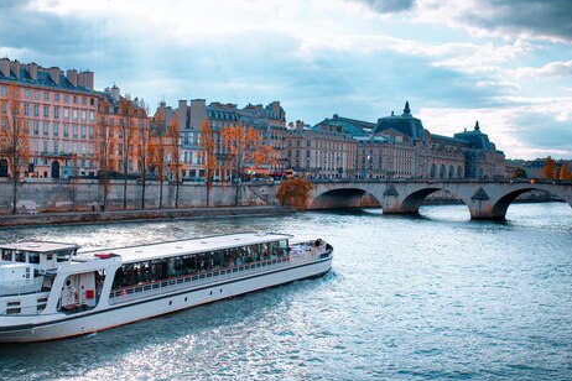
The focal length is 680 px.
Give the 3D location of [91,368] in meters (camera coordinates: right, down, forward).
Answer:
(-6.63, 6.04, 22.76)

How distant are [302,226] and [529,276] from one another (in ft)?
100

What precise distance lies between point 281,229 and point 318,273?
25.8m

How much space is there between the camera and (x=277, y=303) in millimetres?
34946

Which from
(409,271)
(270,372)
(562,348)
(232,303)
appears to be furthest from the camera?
(409,271)

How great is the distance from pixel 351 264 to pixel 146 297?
850 inches

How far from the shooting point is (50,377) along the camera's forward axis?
21604mm

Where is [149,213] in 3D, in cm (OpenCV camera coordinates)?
(-1497, 251, 7401)

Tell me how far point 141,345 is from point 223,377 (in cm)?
462

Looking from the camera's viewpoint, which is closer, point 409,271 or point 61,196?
point 409,271

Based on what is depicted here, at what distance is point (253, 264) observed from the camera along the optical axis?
38.0 metres

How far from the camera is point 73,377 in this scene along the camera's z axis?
21742mm

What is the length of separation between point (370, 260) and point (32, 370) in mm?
32048

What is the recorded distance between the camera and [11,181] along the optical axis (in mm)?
66462

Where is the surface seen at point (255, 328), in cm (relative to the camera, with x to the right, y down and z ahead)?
(-131, 596, 2933)

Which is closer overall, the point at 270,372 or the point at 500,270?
the point at 270,372

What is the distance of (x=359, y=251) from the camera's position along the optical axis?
180ft

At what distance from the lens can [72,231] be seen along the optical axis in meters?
57.3

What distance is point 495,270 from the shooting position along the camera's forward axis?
48.0 metres

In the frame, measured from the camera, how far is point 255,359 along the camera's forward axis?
24735 mm

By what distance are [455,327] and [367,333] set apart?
459 centimetres

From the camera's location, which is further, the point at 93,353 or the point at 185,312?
the point at 185,312

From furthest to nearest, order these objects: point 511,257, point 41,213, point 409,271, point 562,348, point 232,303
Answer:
point 41,213 → point 511,257 → point 409,271 → point 232,303 → point 562,348
